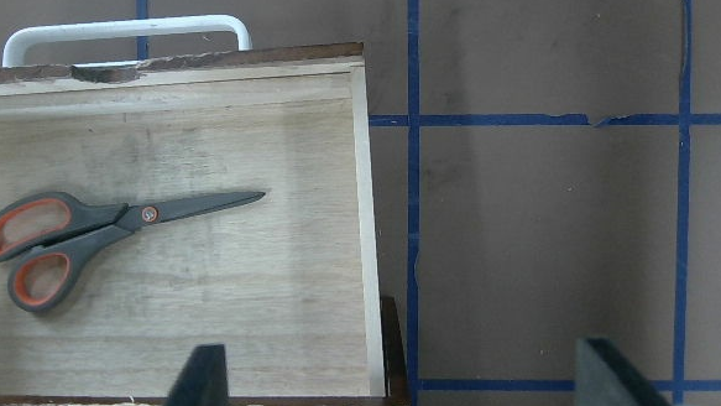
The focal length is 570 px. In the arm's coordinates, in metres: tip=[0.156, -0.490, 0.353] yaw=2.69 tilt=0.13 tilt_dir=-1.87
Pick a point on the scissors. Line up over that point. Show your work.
Scissors: at (57, 232)
Where the gripper would land: (381, 221)
Error right in the image: about -0.222 m
Error up in the image: about 0.011 m
Image right, in the arm's axes = (cos(yaw), sin(yaw)) = (cos(2.69), sin(2.69)) = (-0.900, 0.436)
Image up, in the arm's axes = (-sin(yaw), cos(yaw)) = (-0.436, -0.900)
Move = error right * image right + error up * image up = -0.222 * (-0.900, 0.436) + 0.011 * (-0.436, -0.900) = (0.195, -0.107) m
New position = tip + move = (0.156, -0.490) + (0.195, -0.107) = (0.351, -0.597) m
Length of the move = sqrt(0.195^2 + (-0.107)^2) = 0.222 m
Lined up already (within 0.02 m)? 0.222 >= 0.02, so no
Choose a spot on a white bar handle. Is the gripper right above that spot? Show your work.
White bar handle: at (24, 40)
Where the gripper would land: (381, 221)
Error right in the image: about -0.234 m
Error up in the image: about 0.140 m
Image right, in the arm's axes = (cos(yaw), sin(yaw)) = (cos(2.69), sin(2.69)) = (-0.900, 0.436)
Image up, in the arm's axes = (-sin(yaw), cos(yaw)) = (-0.436, -0.900)
Move = error right * image right + error up * image up = -0.234 * (-0.900, 0.436) + 0.140 * (-0.436, -0.900) = (0.150, -0.228) m
New position = tip + move = (0.156, -0.490) + (0.150, -0.228) = (0.306, -0.718) m
Length of the move = sqrt(0.150^2 + (-0.228)^2) = 0.273 m
Lined up (within 0.02 m)? 0.273 >= 0.02, so no
